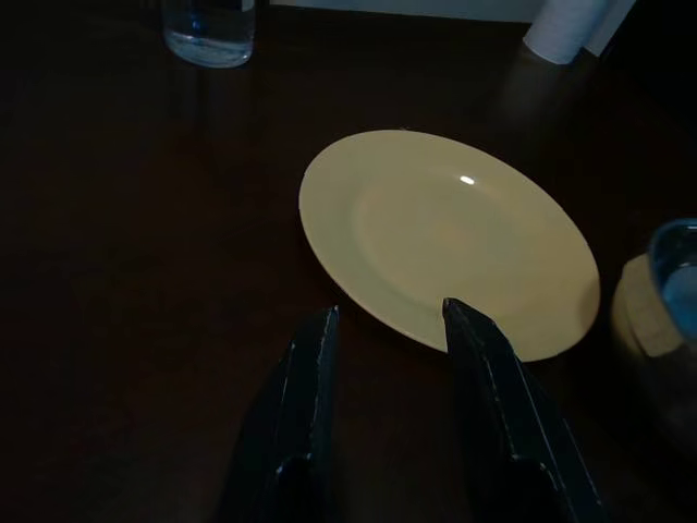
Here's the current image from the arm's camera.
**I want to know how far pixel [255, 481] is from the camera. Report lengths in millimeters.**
61mm

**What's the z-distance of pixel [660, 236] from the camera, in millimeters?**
245mm

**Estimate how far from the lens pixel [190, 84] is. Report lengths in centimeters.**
33.6cm

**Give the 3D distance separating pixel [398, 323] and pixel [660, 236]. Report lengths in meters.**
0.158m

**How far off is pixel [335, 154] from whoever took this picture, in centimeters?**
30.1cm

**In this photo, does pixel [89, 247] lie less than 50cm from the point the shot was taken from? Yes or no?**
yes

